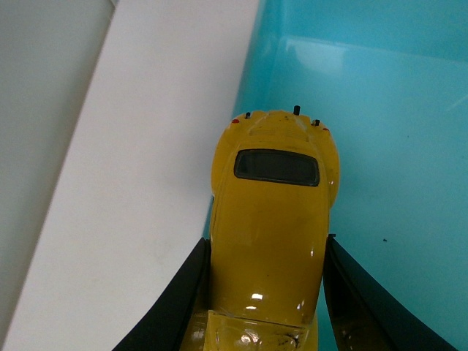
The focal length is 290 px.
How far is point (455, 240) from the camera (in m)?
0.24
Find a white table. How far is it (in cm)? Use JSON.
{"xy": [131, 183], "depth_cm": 26.7}
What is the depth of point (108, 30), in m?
0.31
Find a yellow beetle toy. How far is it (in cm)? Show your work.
Pixel: (270, 219)
Edges: (210, 227), (328, 231)
Span in pixels = sqrt((328 - 210)**2 + (231 - 227)**2) = 118 px
Physical span ~ 3.4 cm
Distance = focal length * physical span / span in pixels = 290 * 3.4 / 118 = 8.4 cm
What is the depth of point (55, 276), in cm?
25.1
